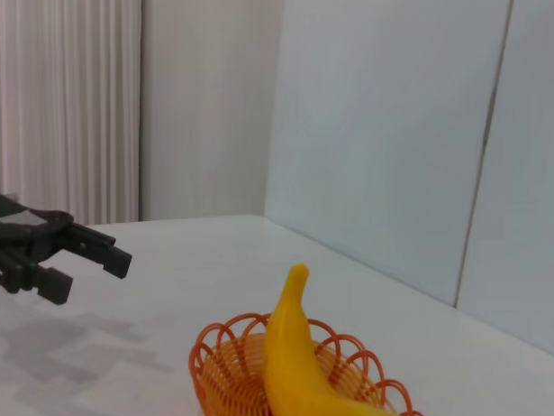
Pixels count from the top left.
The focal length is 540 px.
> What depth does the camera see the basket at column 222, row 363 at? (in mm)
about 364mm
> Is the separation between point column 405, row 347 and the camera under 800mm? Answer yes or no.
yes
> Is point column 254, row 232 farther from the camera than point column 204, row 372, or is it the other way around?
point column 254, row 232
